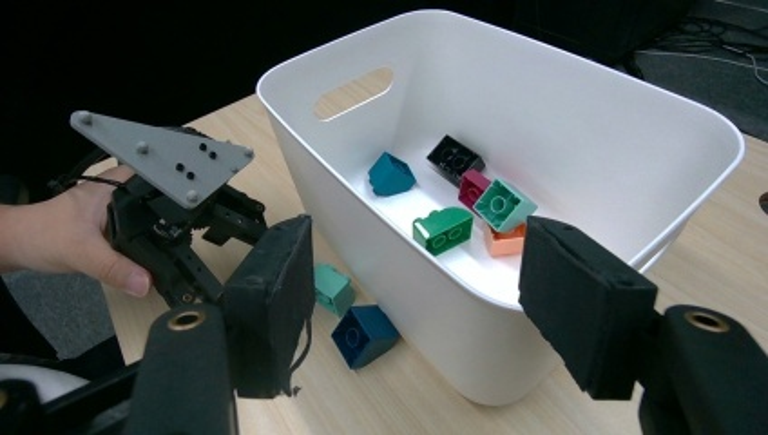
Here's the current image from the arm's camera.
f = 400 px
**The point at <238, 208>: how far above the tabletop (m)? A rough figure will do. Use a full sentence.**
Measured up from the tabletop, the point at <238, 208> is at 0.07 meters.

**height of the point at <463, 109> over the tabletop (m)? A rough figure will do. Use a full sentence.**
Measured up from the tabletop, the point at <463, 109> is at 0.07 meters.

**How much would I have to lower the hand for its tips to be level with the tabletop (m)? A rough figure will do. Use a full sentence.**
The fingertips are 0.19 meters off the tabletop.

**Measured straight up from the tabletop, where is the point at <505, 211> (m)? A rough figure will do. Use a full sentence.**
Relative to the tabletop, the height of the point at <505, 211> is 0.05 meters.

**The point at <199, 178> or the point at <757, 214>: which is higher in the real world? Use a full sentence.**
The one that's higher is the point at <199, 178>.

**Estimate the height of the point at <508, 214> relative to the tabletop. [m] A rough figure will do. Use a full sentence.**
Measured up from the tabletop, the point at <508, 214> is at 0.04 meters.

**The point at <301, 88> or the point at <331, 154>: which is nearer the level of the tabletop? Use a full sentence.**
Of the point at <301, 88> and the point at <331, 154>, the point at <331, 154> is lower.

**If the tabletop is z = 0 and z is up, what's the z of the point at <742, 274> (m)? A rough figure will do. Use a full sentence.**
The point at <742, 274> is 0.00 meters above the tabletop.

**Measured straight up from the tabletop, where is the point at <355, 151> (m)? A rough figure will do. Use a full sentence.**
The point at <355, 151> is 0.05 meters above the tabletop.

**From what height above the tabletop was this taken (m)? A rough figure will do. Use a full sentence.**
The camera is 0.28 meters above the tabletop.

